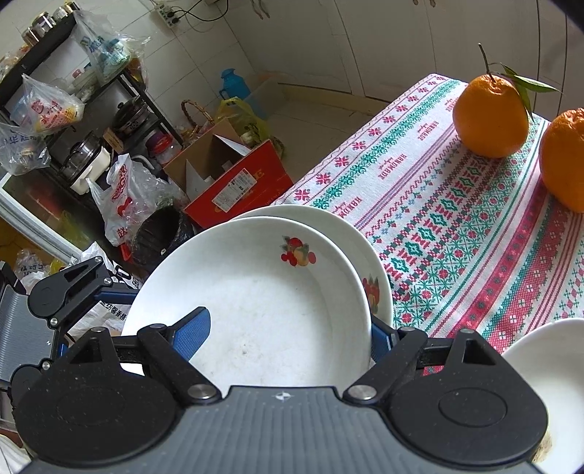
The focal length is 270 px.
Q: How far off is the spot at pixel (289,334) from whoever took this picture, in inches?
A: Roughly 6.1 in.
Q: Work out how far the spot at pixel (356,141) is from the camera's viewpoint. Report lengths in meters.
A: Roughly 0.273 m.
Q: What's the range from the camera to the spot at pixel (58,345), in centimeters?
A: Roughly 14.9 cm.
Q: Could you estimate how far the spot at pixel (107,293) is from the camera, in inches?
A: Roughly 7.6 in.
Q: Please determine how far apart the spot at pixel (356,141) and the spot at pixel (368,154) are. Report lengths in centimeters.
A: Roughly 3.0 cm.
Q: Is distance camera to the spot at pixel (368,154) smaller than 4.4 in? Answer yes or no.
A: No.
